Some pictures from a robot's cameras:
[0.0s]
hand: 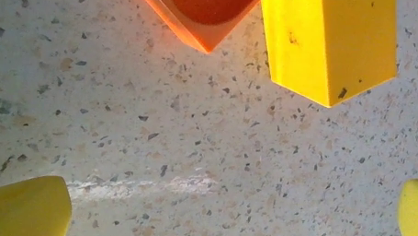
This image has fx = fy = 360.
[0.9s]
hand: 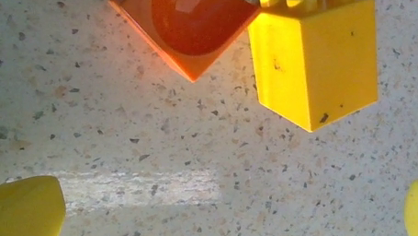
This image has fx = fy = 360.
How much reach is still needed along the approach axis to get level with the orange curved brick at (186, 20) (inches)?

1.4 inches

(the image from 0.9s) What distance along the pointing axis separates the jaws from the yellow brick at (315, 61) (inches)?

1.3 inches

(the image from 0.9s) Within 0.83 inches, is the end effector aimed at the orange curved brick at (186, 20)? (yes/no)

no

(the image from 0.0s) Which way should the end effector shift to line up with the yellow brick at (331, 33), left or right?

right

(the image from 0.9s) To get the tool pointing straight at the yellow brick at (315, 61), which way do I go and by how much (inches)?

right by 1.0 inches, up by 0.9 inches

